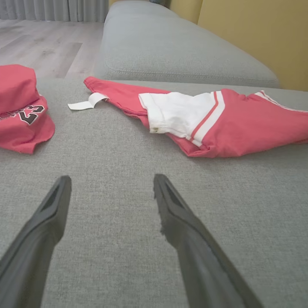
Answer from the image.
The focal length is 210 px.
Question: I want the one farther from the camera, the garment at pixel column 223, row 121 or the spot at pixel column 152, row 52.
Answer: The spot at pixel column 152, row 52.

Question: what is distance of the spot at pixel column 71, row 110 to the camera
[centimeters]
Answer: 29.0 cm.

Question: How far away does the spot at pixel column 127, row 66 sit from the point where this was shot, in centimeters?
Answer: 59.9 cm.

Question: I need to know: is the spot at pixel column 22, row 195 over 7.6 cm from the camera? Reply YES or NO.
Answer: YES.

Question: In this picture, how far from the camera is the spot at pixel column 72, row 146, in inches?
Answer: 9.0 in.

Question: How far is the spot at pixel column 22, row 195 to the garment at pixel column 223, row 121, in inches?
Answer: 8.9 in.

